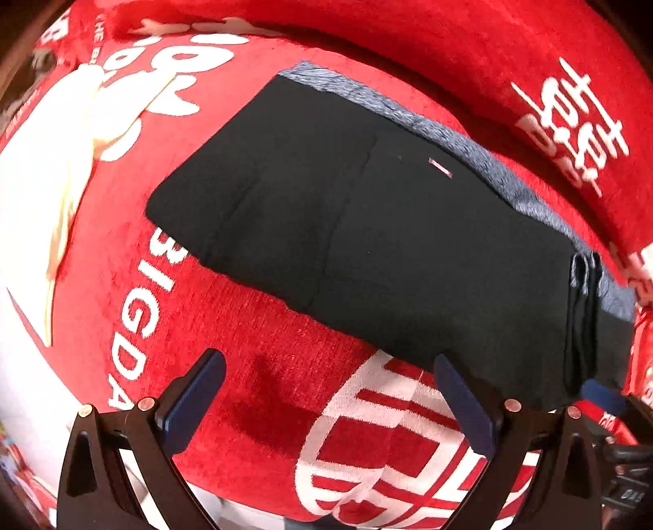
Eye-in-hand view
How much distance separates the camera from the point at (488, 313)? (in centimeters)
It's roughly 16.3 cm from the lens.
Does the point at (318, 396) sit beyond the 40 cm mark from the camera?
No.
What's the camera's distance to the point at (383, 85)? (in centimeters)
21.9 cm.
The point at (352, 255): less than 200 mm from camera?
Yes.
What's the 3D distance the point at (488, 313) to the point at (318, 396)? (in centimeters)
Approximately 14.1 cm.
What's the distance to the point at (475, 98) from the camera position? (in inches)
I'd say 7.5 in.
